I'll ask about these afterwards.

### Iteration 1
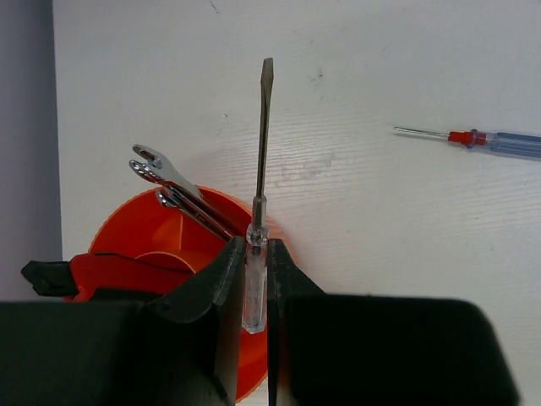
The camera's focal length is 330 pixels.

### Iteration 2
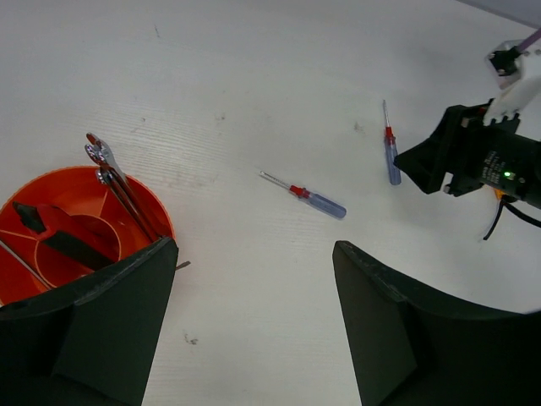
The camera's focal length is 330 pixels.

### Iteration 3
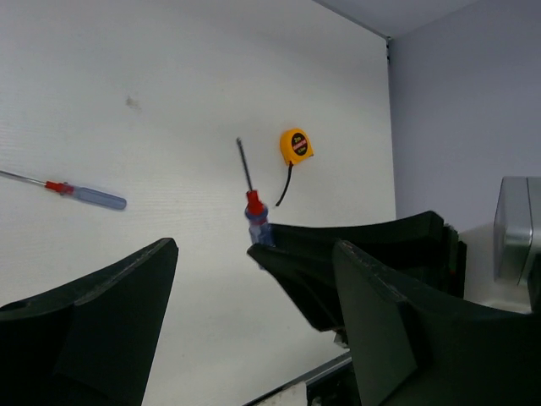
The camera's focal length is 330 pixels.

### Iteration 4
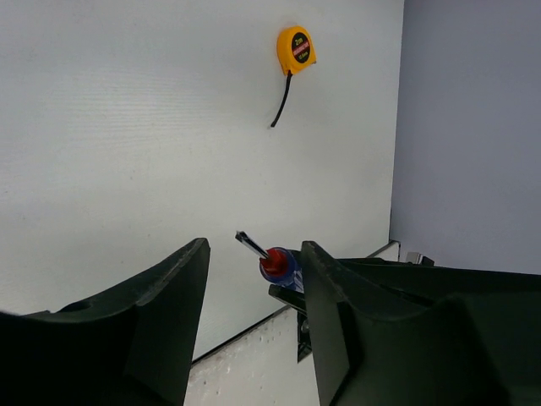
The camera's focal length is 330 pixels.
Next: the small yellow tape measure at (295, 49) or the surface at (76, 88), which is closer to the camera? The surface at (76, 88).
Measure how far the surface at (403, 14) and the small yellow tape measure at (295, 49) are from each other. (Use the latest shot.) Approx. 42.2 centimetres.
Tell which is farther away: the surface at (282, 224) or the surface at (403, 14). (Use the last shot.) The surface at (403, 14).
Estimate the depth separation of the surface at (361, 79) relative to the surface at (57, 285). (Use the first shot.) Approx. 15.0 centimetres.
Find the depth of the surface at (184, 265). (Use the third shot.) Approx. 44.5 centimetres.
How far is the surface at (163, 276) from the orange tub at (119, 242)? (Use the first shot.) Approx. 7.1 centimetres.
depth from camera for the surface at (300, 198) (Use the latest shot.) Approx. 54.0 centimetres.
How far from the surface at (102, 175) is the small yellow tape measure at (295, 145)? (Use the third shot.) Approx. 30.4 centimetres.
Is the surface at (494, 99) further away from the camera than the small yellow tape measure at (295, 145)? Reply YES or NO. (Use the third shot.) YES.
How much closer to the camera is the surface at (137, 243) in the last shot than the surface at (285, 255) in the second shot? 6.3 centimetres.
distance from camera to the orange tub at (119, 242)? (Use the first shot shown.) Approx. 24.8 centimetres.
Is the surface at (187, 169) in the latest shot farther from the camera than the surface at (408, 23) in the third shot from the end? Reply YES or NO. NO.
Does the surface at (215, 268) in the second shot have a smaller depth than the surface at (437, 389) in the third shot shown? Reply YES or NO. NO.
